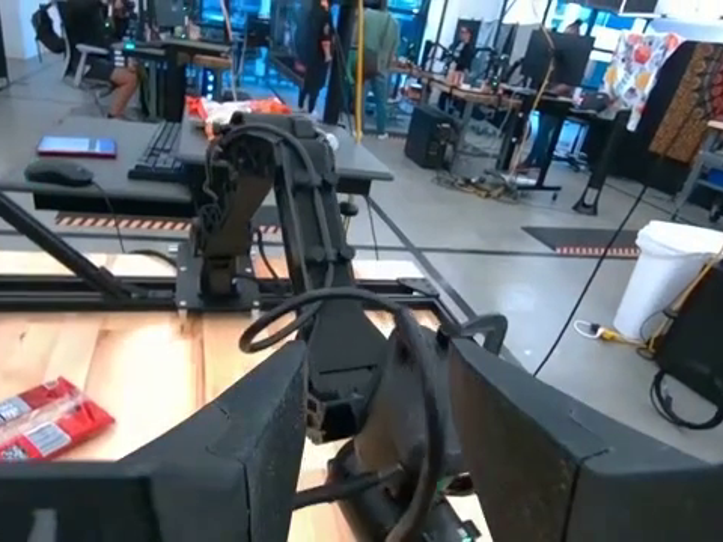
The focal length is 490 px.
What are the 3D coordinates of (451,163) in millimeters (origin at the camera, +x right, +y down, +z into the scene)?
(894, -1084, 4983)

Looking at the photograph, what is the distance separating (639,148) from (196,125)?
17.688 ft

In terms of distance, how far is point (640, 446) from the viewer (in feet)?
0.21

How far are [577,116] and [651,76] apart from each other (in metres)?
0.78

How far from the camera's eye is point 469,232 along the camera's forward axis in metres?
3.66

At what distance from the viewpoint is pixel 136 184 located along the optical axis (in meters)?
0.97

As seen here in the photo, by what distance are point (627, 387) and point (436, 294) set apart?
5.825ft

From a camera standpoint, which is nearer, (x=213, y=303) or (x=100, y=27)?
(x=213, y=303)

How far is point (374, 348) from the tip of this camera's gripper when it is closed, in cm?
25.1

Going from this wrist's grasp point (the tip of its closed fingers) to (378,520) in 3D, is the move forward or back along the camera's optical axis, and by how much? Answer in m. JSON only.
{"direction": "forward", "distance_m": 0.156}

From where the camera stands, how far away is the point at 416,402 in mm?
251

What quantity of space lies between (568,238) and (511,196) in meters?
0.92

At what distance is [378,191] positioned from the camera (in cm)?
413.5

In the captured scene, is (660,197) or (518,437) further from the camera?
(660,197)

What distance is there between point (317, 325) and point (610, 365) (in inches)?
94.53

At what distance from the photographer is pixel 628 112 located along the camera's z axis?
4731 mm

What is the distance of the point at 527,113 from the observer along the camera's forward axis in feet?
14.66

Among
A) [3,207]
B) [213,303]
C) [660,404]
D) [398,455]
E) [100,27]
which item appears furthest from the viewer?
[100,27]

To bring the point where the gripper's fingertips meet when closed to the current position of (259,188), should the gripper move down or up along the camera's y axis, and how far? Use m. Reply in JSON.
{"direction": "up", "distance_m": 0.107}

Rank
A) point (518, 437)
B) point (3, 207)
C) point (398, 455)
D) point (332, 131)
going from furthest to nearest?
point (332, 131) > point (3, 207) > point (398, 455) > point (518, 437)

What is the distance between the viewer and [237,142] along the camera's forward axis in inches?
18.16

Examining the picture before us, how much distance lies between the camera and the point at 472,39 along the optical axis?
16.420 feet

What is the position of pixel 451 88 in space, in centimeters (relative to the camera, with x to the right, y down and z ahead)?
(86.2, -177.4, 479.3)

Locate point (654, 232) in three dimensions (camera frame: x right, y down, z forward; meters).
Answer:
(1.449, -0.190, 2.487)

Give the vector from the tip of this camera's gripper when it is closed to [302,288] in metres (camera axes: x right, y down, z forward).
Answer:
(-0.050, -0.006, 0.258)

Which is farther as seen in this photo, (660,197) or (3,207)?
(660,197)

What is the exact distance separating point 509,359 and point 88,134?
6.212 feet
